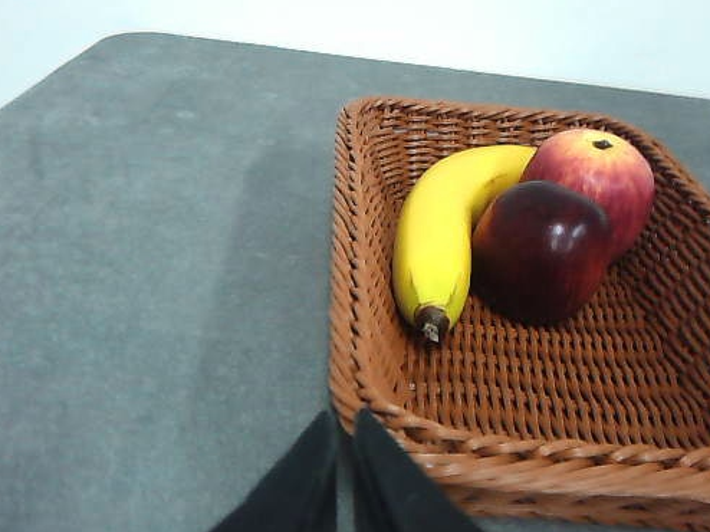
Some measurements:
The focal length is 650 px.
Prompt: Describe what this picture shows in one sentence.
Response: A brown wicker basket on a grey surface holds a banana and two round reddish fruits, with the dark tips of a gripper at the bottom edge.

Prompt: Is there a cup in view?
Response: No, there's no cup.

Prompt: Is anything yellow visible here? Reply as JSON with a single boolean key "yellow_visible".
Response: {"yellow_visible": true}

Prompt: depth of the banana @ column 443, row 232
(in centimeters)
Response: 31

